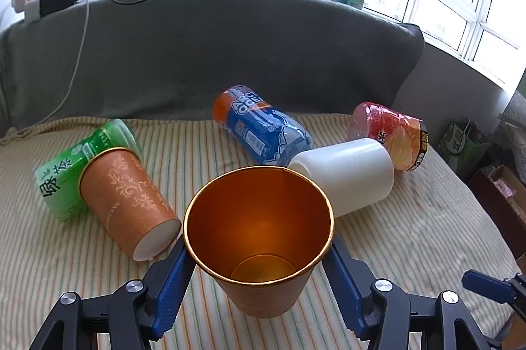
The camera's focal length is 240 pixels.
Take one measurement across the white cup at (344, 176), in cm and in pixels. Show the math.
True size ≈ 7.0 cm
Edge pixels: (332, 144), (357, 210)
Size in pixels = √((357 − 332)² + (210 − 144)²) = 71 px
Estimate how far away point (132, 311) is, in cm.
6.1
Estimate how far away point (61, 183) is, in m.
0.173
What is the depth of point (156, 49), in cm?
30.6
